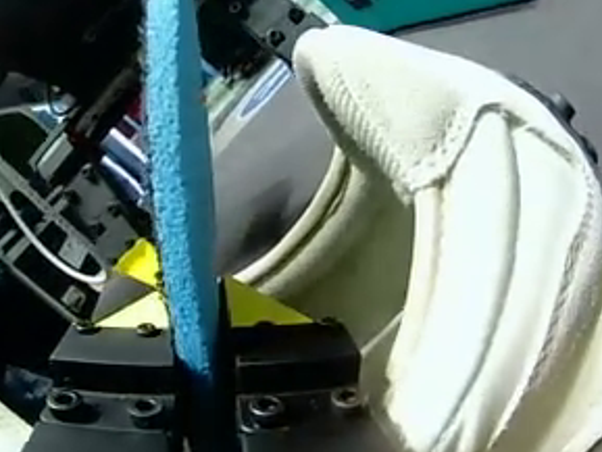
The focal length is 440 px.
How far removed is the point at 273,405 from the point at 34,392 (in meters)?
1.398

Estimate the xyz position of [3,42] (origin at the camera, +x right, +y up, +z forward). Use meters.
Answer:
(-0.107, 0.063, 0.123)

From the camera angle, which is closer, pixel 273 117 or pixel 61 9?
pixel 61 9

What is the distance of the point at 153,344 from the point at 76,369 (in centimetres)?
1.7

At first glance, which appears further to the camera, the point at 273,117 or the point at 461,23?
the point at 273,117

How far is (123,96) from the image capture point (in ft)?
0.575

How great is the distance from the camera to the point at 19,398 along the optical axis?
3.547ft

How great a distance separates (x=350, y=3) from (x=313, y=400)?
0.516 meters

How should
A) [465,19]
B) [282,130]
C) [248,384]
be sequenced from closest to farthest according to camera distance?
[248,384] < [465,19] < [282,130]

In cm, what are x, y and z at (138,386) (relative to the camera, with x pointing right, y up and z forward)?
(-2.9, -3.3, 7.8)

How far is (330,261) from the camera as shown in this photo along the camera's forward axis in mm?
141

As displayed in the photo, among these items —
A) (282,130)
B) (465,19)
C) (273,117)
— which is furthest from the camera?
(273,117)

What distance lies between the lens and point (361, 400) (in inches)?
3.03

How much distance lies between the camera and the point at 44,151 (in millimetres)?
177

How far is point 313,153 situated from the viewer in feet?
1.476

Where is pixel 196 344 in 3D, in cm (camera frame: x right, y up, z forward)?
(-1.9, -2.4, 8.3)

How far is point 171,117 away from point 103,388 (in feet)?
0.178

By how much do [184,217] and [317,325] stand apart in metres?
0.042

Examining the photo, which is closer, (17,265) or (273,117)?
(273,117)

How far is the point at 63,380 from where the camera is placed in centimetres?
7.4

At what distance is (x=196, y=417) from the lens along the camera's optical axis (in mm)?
87

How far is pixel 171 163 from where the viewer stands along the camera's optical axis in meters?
0.067
